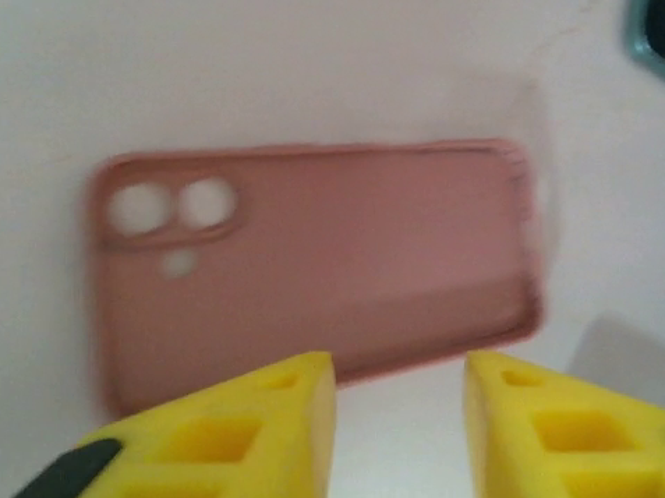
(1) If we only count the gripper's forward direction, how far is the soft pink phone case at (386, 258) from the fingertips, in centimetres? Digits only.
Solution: 8.5
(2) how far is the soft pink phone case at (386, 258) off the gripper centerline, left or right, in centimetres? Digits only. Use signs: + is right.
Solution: -0.3
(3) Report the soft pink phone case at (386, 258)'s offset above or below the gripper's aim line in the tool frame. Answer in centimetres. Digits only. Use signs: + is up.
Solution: -3.3
